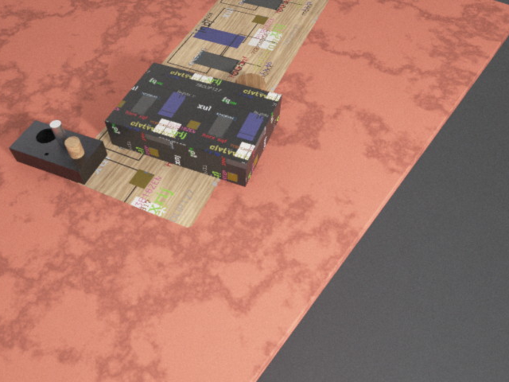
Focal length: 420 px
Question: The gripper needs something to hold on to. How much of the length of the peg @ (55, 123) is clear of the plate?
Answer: 37 mm

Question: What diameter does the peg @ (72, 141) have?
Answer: 20 mm

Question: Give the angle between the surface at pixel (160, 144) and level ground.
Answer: 90 deg

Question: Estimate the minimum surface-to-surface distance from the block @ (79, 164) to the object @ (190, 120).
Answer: 20 mm

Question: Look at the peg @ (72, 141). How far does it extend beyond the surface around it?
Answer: 24 mm

